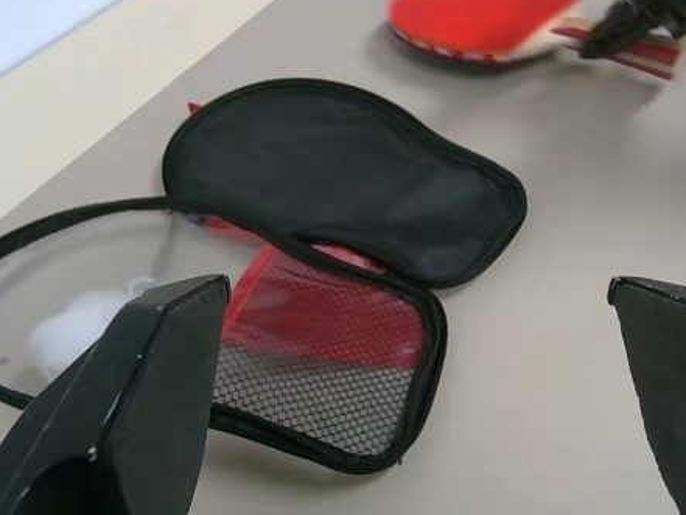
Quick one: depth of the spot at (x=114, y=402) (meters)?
0.064

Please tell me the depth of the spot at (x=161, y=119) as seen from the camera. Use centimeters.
51.3

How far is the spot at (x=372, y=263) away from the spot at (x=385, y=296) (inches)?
1.0

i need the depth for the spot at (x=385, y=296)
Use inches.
13.4

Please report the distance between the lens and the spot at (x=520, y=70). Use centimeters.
47.5

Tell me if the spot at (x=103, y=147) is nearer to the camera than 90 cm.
yes

